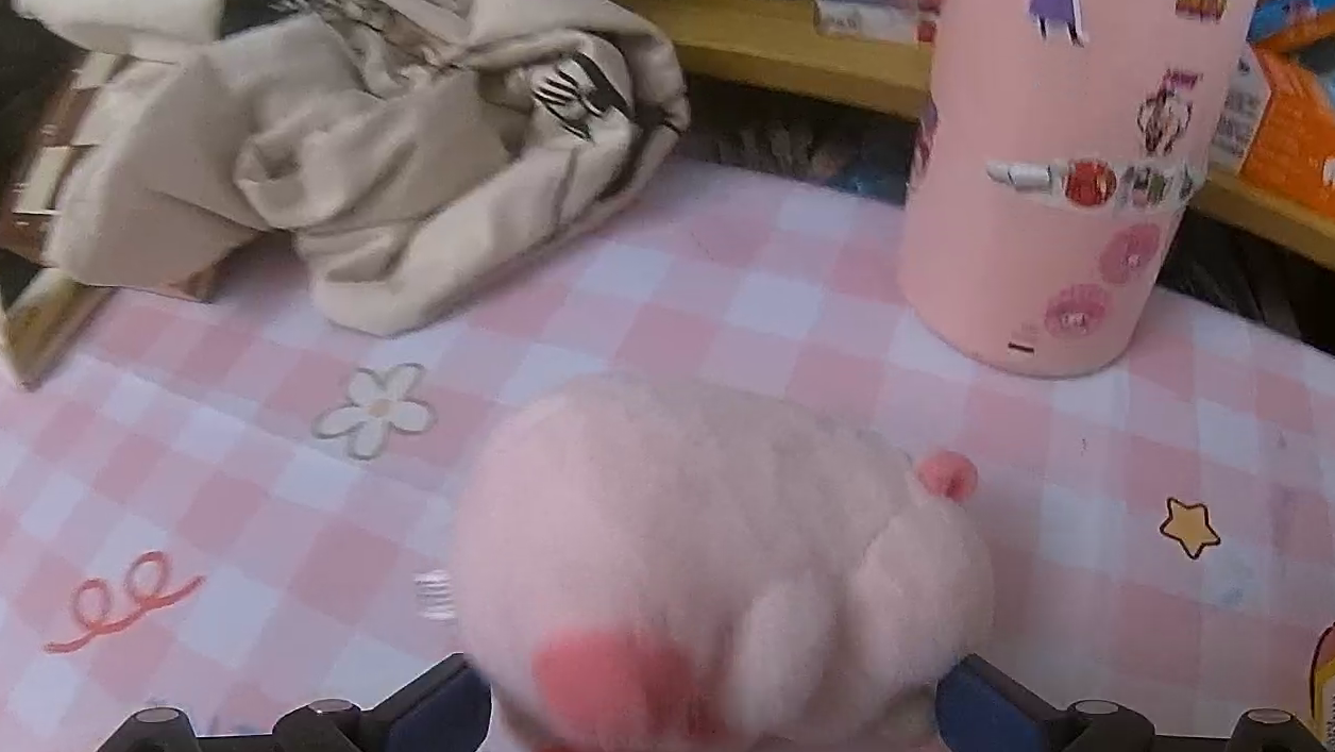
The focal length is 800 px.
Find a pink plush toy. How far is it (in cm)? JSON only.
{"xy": [715, 577], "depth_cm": 11.6}
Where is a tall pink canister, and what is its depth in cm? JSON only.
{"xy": [1077, 86], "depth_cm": 15.4}
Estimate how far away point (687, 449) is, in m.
0.124
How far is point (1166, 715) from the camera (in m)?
0.167
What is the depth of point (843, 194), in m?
0.283
